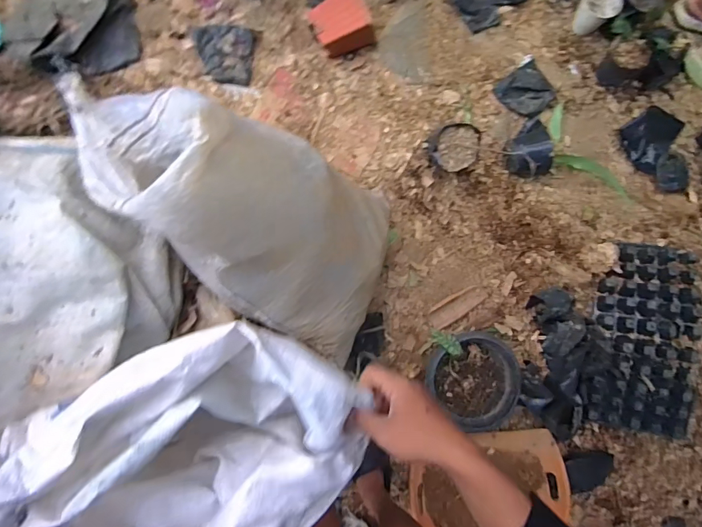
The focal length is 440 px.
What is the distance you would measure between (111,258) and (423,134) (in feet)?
2.70

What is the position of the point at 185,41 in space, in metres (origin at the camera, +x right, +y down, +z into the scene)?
(-0.428, -0.576, 1.168)

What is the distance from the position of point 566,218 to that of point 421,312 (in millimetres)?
506

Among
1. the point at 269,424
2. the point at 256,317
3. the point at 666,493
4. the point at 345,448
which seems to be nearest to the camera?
the point at 345,448

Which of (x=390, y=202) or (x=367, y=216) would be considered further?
(x=390, y=202)

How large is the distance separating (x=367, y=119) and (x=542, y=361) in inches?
32.57

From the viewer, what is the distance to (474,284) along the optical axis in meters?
1.23

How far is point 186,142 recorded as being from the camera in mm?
620

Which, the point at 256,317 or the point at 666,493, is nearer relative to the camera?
the point at 256,317

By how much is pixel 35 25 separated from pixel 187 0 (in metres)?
0.35

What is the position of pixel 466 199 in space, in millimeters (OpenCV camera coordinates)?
(333, -184, 1244)

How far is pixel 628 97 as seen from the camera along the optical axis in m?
1.29

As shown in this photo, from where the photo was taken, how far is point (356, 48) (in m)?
1.20

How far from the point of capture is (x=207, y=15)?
117.5cm

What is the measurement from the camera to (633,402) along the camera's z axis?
1.15 metres

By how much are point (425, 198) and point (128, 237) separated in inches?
28.79

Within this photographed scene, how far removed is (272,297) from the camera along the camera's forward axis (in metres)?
0.91

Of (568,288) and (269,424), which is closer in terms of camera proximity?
(269,424)

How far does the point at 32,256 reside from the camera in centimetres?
83.0

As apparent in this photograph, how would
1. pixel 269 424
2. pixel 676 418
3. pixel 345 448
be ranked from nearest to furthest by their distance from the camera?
pixel 345 448
pixel 269 424
pixel 676 418

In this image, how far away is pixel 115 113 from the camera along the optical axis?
2.571 feet

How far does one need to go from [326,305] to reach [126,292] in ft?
1.31

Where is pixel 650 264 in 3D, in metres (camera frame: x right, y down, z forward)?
(0.830, 0.002, 1.171)
